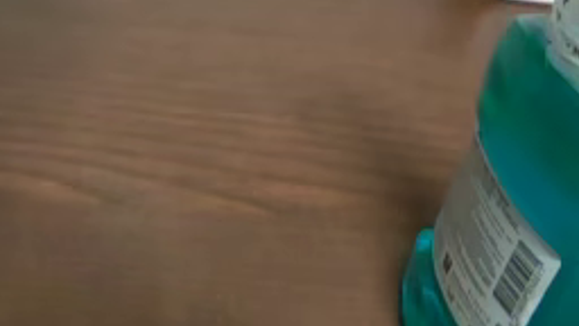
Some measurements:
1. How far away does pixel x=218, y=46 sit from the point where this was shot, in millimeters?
416 millimeters
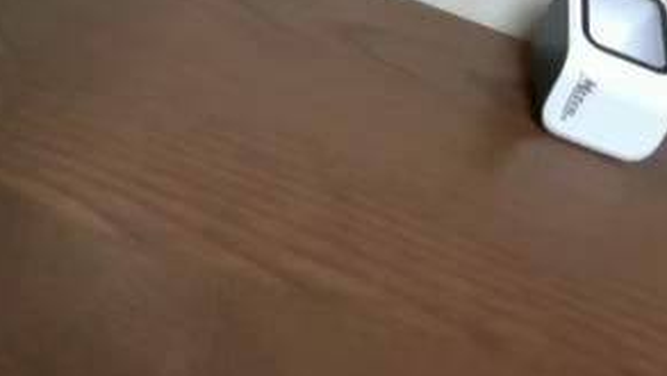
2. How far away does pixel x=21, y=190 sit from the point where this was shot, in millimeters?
308 millimeters
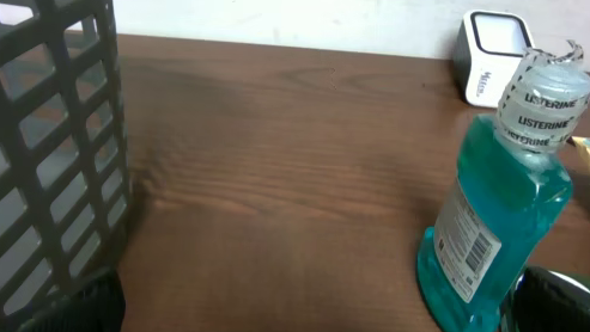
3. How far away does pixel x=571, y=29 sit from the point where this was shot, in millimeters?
541 millimeters
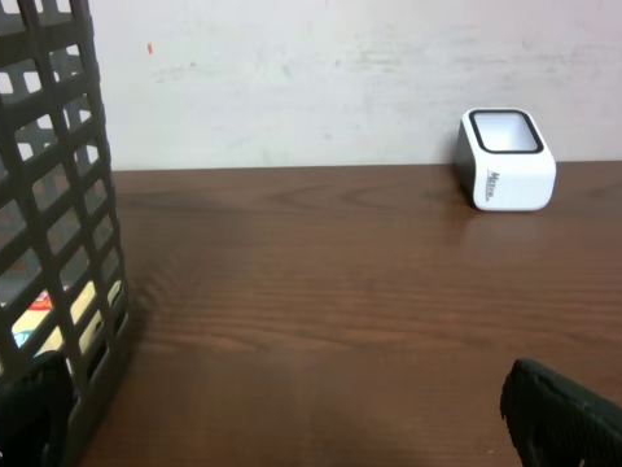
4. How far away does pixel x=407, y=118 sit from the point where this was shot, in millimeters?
582 millimeters
